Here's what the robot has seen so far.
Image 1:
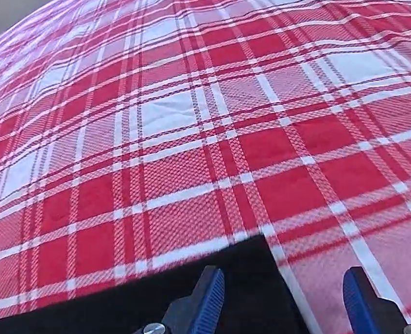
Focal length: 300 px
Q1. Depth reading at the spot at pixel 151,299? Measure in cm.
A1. 13.1 cm.

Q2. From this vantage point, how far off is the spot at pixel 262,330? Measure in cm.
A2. 10.9 cm.

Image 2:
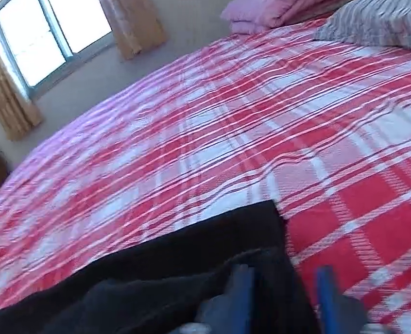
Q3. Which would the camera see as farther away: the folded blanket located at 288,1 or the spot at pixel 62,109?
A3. The spot at pixel 62,109.

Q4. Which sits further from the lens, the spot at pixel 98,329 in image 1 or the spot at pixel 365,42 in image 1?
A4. The spot at pixel 365,42 in image 1.

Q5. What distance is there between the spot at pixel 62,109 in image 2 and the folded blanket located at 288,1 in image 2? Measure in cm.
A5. 197.7 cm.

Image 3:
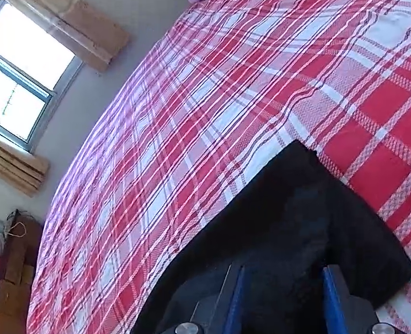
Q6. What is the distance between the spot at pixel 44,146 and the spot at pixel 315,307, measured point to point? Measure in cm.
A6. 257.3 cm.

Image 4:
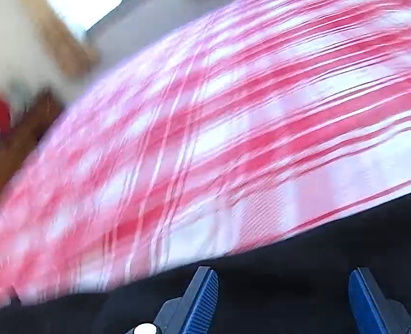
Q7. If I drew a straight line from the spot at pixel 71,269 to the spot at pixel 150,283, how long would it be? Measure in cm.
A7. 19.6 cm.

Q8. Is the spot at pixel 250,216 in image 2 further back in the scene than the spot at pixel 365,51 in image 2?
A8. No.

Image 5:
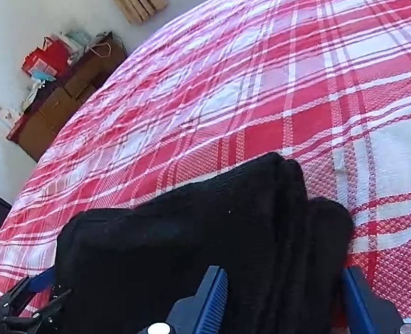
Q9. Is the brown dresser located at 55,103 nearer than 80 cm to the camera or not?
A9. No.

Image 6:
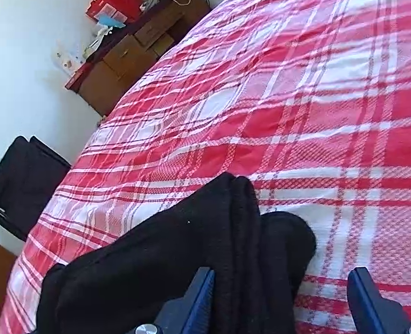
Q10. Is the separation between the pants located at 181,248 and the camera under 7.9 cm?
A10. No.

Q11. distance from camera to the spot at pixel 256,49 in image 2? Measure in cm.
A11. 77.8 cm.

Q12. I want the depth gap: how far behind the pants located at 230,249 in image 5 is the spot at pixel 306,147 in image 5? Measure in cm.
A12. 4.5 cm.

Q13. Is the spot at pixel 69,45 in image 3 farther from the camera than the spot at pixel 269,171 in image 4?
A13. Yes.

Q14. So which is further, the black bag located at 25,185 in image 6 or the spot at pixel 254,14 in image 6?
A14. The black bag located at 25,185 in image 6.

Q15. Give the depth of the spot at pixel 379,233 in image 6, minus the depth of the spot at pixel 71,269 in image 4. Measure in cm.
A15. -22.2 cm.

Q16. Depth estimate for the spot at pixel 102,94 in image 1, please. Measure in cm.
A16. 27.6 cm.

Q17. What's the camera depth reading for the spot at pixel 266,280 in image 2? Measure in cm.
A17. 11.9 cm.

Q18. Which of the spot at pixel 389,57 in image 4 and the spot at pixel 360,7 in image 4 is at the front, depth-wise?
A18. The spot at pixel 389,57 in image 4.

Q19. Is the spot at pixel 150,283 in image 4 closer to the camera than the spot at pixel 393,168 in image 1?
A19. No.

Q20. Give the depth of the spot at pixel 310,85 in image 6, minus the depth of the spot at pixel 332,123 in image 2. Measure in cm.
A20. -4.6 cm.

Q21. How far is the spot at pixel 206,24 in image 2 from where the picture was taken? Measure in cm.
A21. 202.3 cm.

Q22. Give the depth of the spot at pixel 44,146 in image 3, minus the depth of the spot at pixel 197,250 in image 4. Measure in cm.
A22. 204.4 cm.

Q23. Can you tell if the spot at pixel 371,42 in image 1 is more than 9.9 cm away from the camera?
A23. Yes.

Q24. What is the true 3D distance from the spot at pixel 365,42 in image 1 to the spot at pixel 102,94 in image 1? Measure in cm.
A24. 24.9 cm.

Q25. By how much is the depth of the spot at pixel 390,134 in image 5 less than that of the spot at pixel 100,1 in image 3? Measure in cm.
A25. 170.0 cm.

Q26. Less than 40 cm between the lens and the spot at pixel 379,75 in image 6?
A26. Yes.

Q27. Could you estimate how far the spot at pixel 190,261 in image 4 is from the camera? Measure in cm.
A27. 19.9 cm.

